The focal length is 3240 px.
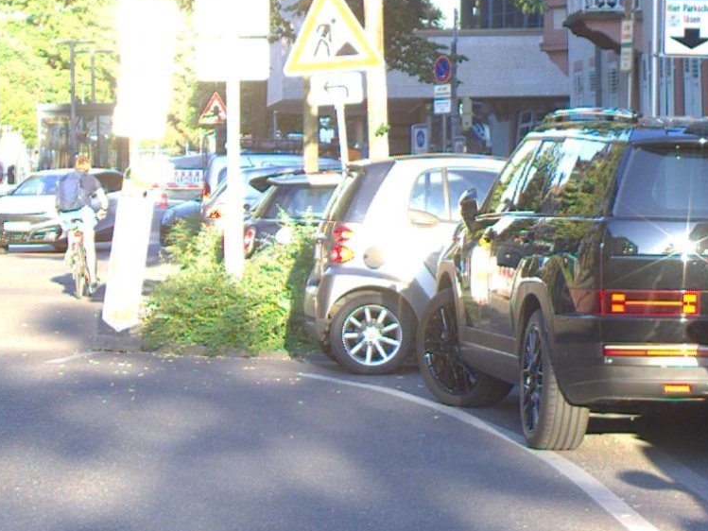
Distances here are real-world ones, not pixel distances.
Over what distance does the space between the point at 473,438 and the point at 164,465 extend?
2.16 metres

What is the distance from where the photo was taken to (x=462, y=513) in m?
14.1

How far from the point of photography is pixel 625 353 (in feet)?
51.6

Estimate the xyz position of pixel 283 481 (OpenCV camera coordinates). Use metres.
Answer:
(-0.34, 1.02, 15.45)

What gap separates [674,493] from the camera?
49.2 feet

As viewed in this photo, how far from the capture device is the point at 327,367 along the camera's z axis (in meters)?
24.4

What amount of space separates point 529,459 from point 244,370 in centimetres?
720

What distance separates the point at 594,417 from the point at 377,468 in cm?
114

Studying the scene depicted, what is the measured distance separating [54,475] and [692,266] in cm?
322

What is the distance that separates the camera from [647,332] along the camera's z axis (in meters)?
15.8

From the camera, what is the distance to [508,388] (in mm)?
19229

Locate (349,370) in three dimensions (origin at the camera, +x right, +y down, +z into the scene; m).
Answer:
(-0.04, 0.77, 23.69)

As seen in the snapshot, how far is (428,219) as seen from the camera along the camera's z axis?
22.9 m

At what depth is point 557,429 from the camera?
16.9 metres

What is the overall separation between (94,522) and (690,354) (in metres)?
3.46

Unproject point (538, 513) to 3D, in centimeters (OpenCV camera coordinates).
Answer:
(80, 107, 1418)

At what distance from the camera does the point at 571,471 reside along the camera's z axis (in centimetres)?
1601

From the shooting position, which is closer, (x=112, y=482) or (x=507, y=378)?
(x=112, y=482)

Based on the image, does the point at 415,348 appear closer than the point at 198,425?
No

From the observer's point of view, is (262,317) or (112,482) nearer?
(112,482)

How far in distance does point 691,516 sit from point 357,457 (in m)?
2.97

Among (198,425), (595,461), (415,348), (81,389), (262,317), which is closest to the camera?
(595,461)

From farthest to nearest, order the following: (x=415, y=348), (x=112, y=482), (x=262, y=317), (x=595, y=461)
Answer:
(x=262, y=317)
(x=415, y=348)
(x=595, y=461)
(x=112, y=482)
